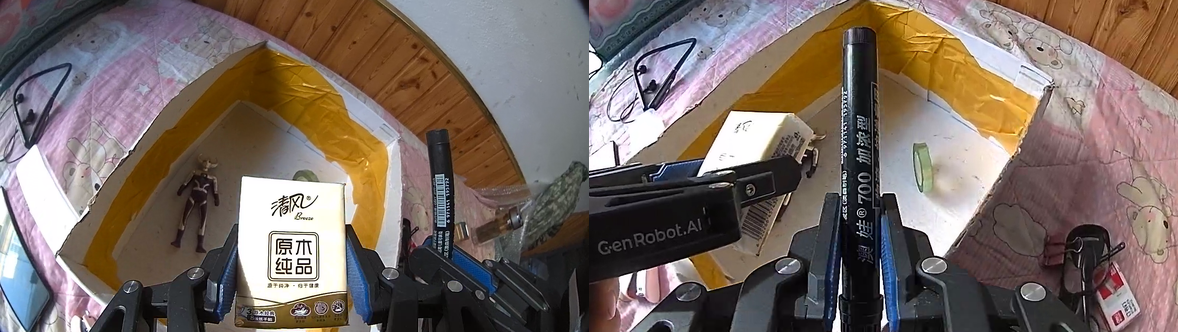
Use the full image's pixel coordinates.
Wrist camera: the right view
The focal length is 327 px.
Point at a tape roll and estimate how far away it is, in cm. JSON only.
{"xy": [923, 166], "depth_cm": 28.6}
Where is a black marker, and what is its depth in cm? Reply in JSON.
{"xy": [860, 184], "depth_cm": 11.0}
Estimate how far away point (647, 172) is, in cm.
15.3
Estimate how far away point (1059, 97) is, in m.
0.37
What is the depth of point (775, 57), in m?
0.30
